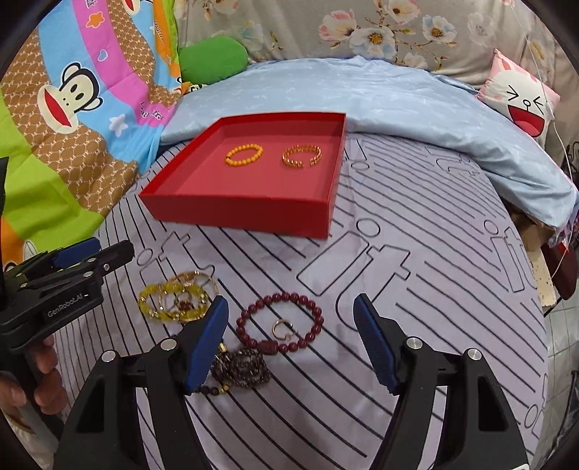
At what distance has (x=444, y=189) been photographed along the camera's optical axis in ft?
0.817

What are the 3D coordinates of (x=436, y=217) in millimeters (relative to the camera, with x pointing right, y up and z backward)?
(169, 30, -220)

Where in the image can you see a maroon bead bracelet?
[280, 321]

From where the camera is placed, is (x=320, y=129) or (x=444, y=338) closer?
(x=444, y=338)

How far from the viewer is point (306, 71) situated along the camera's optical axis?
672mm

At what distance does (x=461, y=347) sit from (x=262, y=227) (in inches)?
8.78

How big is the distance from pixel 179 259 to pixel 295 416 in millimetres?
196

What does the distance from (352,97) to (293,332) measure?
0.488 meters

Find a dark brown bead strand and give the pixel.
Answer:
(242,368)

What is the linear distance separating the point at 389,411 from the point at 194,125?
54.9cm

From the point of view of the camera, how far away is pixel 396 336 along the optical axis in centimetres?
7.9

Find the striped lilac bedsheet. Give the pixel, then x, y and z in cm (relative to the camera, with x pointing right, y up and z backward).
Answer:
[415, 307], at (10.7, -5.5, -16.4)

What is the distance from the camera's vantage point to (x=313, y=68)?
0.687 metres

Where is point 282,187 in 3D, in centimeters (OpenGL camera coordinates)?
(-1.0, 7.1, -27.9)

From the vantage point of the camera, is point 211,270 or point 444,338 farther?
point 211,270

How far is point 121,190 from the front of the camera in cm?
35.4

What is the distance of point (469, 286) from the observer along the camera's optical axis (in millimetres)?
163

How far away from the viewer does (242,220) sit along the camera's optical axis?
8.91 inches

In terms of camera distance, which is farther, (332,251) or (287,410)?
(332,251)

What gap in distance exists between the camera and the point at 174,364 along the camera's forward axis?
0.065m
